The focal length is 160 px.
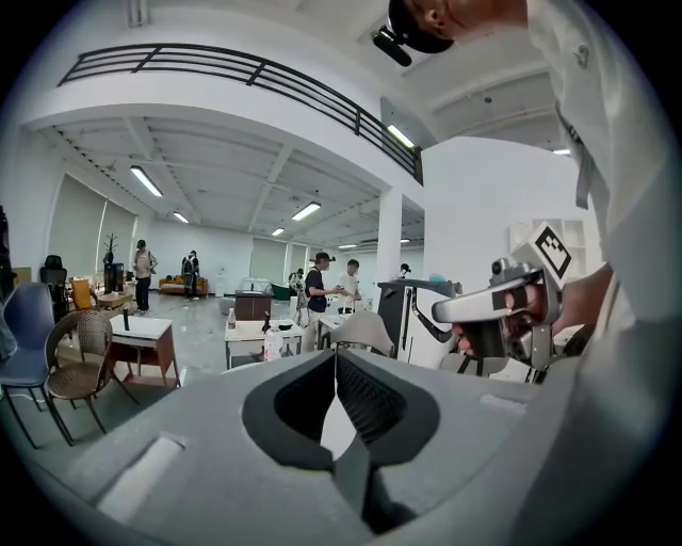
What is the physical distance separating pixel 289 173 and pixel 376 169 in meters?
1.433

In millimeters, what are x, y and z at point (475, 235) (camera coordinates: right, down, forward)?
(2128, -555, 2031)

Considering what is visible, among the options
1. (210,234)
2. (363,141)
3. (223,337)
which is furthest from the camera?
(210,234)

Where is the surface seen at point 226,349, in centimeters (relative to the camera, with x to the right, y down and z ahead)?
(-93.4, 65.5, 110.9)

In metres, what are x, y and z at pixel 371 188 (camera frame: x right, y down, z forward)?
(0.600, -1.518, 2.738)

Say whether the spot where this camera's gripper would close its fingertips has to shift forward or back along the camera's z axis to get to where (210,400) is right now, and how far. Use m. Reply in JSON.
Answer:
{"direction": "back", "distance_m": 0.060}

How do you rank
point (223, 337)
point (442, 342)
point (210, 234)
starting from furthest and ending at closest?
point (210, 234) > point (223, 337) > point (442, 342)

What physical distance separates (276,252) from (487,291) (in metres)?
5.803

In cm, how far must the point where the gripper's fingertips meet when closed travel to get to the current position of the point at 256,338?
143.8

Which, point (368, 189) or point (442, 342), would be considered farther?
point (368, 189)

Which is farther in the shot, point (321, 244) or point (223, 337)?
point (321, 244)

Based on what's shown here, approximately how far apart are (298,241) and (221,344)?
4.049 meters

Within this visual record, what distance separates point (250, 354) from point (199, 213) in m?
5.021

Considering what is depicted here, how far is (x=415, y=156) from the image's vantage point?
288.2 centimetres

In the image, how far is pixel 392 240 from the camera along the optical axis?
211.9 cm

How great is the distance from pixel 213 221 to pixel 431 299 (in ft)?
21.157

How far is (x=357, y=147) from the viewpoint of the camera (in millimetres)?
1754

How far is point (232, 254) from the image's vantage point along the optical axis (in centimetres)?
506.5

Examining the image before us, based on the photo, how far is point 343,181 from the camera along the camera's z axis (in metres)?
2.614

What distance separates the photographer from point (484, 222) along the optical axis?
192.2cm

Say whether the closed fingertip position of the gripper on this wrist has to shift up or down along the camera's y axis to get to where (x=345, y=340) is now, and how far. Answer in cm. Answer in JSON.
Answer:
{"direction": "down", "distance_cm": 52.0}

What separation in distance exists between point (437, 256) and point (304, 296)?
228.1cm

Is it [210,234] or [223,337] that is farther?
[210,234]

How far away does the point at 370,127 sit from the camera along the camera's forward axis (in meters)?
2.108

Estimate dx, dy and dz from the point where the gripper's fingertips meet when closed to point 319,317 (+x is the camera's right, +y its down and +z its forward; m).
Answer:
(-0.274, 0.583, 2.041)

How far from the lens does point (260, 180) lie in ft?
7.844

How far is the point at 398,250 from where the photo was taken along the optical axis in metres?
2.193
